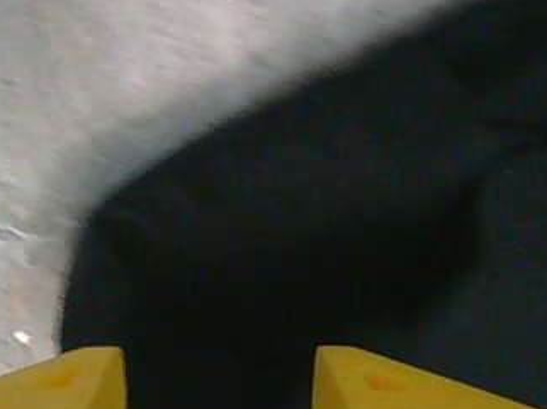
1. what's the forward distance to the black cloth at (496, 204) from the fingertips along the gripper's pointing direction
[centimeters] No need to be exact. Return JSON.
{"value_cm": 7}
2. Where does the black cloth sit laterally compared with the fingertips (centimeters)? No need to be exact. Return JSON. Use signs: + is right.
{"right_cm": 7}
